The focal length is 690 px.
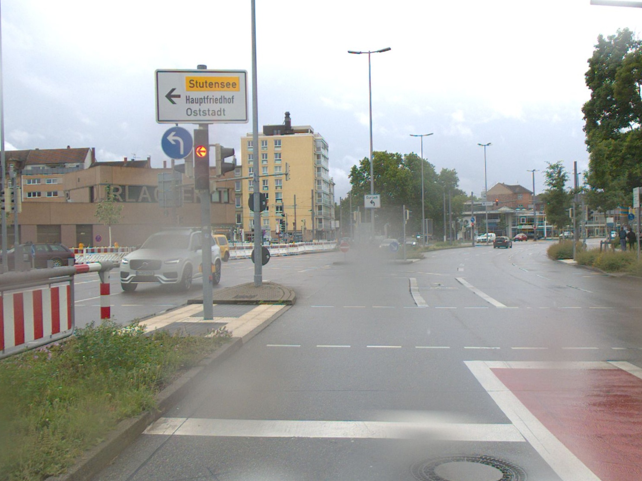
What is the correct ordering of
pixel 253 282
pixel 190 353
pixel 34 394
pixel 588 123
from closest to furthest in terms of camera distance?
pixel 34 394 < pixel 190 353 < pixel 253 282 < pixel 588 123

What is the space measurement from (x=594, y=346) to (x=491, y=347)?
1527mm

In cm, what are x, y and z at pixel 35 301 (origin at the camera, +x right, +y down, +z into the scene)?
(-306, 63, 765)

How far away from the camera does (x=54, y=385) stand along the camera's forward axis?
5950 millimetres

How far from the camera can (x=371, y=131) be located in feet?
136

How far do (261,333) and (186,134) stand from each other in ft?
13.3

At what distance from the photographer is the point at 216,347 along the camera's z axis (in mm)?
9047

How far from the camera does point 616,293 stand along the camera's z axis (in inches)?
739

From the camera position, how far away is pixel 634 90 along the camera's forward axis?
48.6 meters

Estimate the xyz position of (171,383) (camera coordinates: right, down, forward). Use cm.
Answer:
(-146, 134, 691)

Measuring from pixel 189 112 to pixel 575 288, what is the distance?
13231 millimetres

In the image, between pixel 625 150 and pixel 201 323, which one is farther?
pixel 625 150

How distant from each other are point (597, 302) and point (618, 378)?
381 inches

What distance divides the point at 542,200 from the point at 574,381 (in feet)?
152

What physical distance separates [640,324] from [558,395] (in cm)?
666

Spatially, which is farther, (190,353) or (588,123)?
(588,123)

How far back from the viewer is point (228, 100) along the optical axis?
1314 cm

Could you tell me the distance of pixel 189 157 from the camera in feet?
43.2

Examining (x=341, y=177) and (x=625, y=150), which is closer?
(x=341, y=177)

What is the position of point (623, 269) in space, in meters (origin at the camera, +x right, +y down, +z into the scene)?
(13.18, 1.22, 29.62)

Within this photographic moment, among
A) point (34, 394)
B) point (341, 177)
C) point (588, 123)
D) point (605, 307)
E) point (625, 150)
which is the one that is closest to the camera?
point (34, 394)

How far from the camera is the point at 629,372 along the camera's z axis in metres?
7.86

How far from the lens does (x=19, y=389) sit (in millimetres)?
5928
